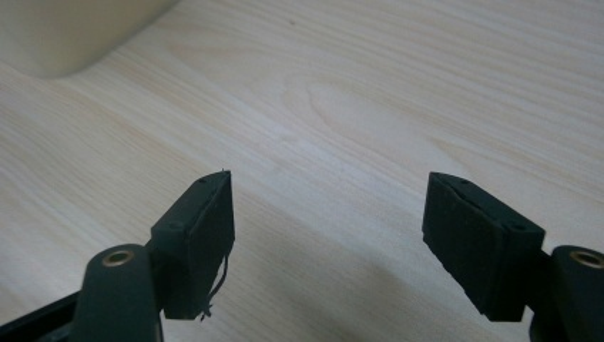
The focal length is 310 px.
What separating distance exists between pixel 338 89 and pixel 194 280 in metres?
0.129

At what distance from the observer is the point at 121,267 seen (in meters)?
0.059

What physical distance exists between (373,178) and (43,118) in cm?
16.9

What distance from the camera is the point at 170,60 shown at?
0.179m

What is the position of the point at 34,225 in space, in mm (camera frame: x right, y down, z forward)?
(-112, 23, 129)

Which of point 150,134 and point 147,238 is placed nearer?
point 147,238

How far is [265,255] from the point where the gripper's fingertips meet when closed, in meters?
0.038

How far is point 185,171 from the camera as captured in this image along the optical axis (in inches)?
5.61

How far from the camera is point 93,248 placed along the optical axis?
4.91 inches

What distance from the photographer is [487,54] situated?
0.600 feet

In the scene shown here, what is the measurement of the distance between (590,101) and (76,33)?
0.276 meters

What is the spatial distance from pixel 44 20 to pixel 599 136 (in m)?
0.279

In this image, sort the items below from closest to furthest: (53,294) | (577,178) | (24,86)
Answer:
(53,294), (577,178), (24,86)

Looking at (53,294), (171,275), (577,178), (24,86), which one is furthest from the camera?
(24,86)

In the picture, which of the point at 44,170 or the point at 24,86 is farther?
the point at 24,86

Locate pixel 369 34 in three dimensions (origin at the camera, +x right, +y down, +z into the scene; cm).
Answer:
(4.2, -8.4, 19.1)

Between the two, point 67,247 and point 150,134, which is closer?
point 67,247

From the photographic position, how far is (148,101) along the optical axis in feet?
0.535

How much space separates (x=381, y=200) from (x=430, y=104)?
64 millimetres

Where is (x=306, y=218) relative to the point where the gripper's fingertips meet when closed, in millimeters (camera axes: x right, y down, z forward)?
(-6, 14, 19)

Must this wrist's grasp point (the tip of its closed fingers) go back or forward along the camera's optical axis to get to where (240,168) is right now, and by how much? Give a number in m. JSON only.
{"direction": "forward", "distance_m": 0.031}

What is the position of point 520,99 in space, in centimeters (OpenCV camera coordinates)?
(11.8, -3.9, 16.6)

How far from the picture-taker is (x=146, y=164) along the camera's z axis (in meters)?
0.144

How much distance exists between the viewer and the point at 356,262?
0.403 feet

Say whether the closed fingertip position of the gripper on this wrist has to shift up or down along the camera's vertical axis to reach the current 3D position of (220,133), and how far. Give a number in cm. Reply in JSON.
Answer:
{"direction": "up", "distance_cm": 2.5}

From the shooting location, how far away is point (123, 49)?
183 mm

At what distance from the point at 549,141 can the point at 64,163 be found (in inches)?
9.22
